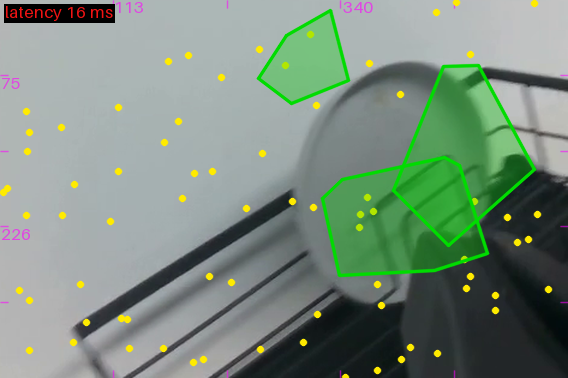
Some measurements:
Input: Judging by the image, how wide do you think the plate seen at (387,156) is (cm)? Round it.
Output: 18
